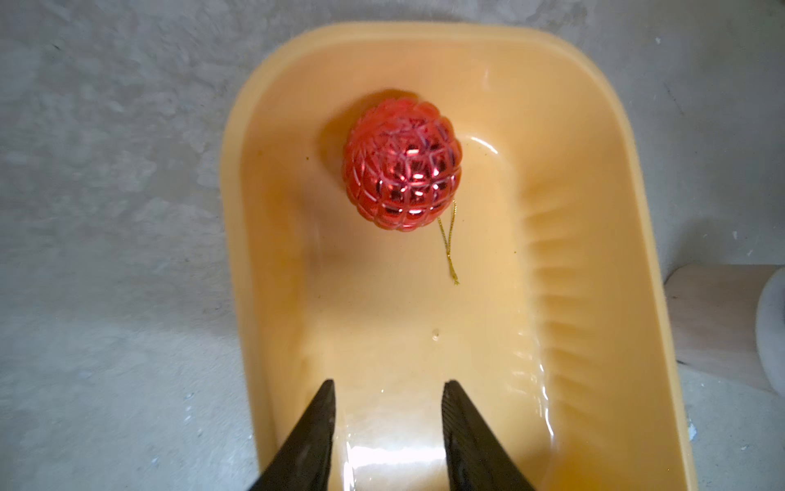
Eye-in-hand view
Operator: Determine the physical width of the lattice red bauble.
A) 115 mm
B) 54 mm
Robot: B)
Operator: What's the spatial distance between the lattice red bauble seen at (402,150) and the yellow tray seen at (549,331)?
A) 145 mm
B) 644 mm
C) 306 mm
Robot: A)
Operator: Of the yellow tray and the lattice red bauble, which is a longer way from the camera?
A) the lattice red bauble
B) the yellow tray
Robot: B)
